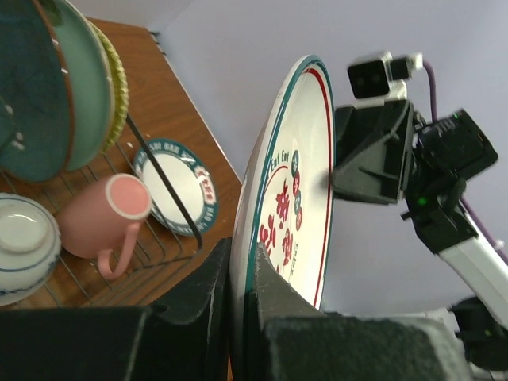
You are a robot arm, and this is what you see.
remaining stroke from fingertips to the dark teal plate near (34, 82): 0.198 m
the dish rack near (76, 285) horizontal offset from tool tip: left by 0.221 m
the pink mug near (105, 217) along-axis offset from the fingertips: 0.124 m
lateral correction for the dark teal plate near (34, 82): left
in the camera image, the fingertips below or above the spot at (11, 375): above
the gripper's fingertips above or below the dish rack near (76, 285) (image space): above
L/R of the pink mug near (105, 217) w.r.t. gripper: left
